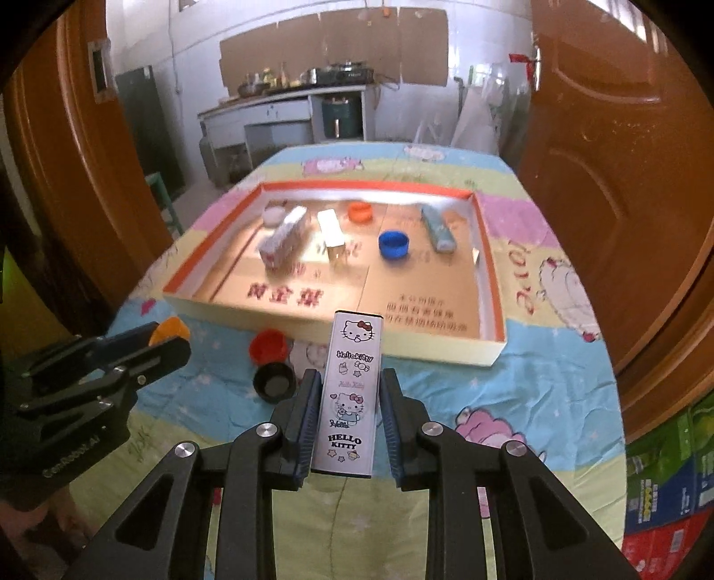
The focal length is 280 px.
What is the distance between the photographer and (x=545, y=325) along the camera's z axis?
0.665 feet

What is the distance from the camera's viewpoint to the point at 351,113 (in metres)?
1.404

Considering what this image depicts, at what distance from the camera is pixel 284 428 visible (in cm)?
8.3

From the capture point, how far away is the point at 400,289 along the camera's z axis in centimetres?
23.8

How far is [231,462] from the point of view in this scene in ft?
0.203

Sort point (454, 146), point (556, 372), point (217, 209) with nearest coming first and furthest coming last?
point (556, 372), point (217, 209), point (454, 146)

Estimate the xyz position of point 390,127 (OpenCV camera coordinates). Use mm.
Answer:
(275, -1284, 1683)

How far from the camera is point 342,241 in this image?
0.847 feet

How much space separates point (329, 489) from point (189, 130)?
9.757ft

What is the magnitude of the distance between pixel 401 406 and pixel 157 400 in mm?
207

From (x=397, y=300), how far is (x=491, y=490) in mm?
180

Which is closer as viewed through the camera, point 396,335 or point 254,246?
point 396,335

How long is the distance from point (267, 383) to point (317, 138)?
1.751 meters

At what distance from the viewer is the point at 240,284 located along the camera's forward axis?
26.2 cm

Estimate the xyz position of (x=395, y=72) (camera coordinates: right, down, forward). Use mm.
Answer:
(303, -1628, 1391)

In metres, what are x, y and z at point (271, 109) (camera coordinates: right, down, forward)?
(-0.499, -1.216, 1.337)

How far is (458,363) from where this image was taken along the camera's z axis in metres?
0.186

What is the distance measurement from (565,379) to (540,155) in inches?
34.37

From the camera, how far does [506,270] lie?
9.94 inches

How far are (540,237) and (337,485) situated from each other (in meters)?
0.355

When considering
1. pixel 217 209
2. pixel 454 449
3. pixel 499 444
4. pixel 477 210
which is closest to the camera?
pixel 454 449

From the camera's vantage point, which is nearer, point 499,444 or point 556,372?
point 499,444

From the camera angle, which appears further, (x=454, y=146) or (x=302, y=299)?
(x=454, y=146)
